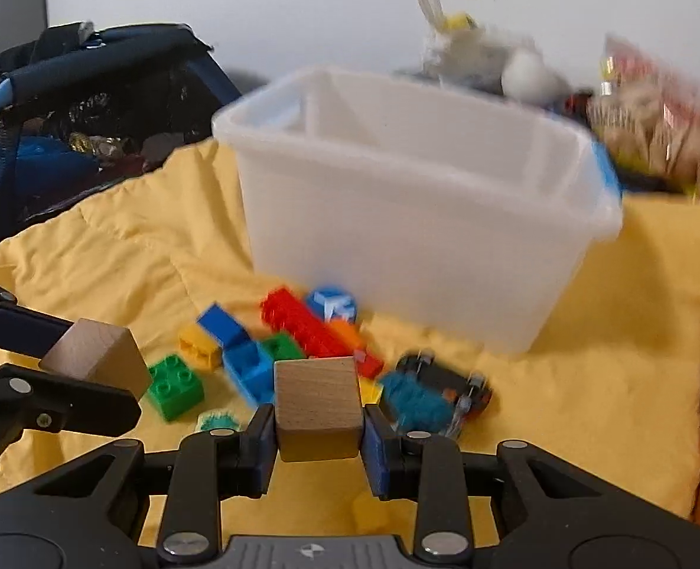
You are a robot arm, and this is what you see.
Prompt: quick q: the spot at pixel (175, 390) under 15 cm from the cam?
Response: nope

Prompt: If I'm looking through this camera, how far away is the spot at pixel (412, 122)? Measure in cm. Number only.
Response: 37.2

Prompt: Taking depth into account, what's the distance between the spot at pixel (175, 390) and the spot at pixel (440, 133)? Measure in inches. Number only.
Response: 11.7

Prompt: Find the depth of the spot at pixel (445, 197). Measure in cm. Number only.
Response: 23.9

